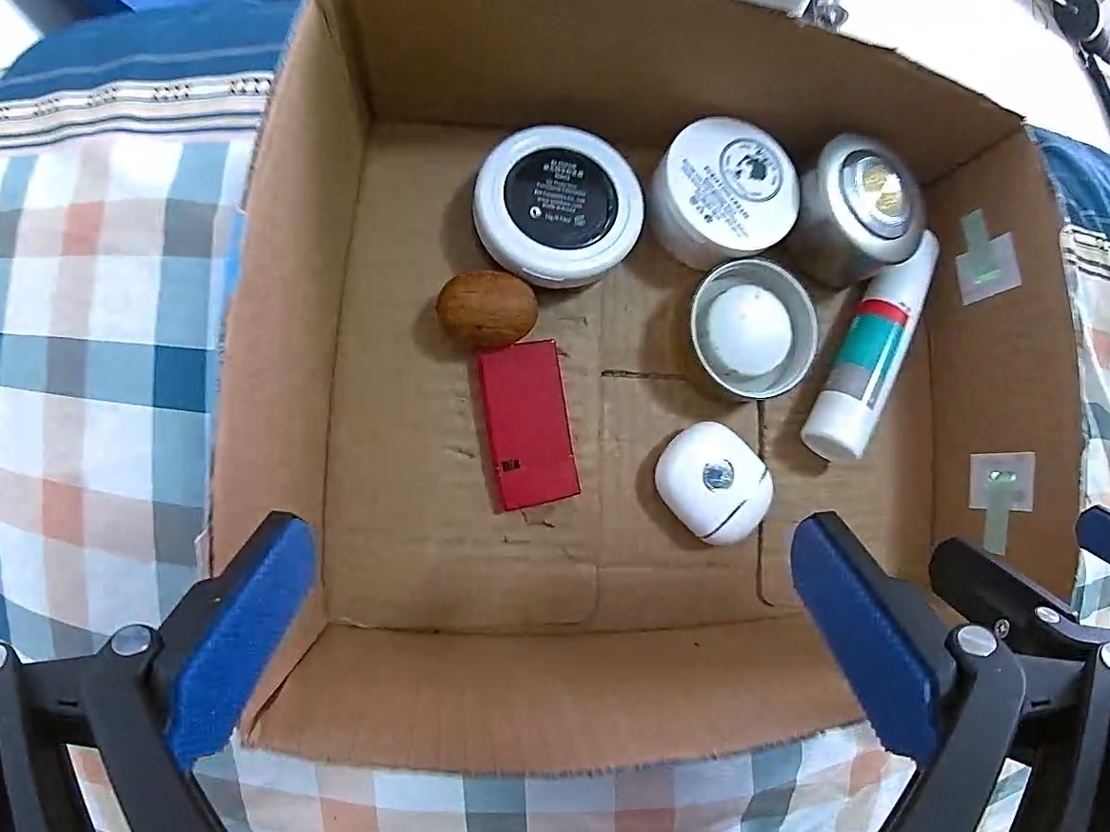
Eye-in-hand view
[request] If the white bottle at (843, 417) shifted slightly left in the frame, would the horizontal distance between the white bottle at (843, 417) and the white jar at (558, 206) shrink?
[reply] yes
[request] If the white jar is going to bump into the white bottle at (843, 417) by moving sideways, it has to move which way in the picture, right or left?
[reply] right
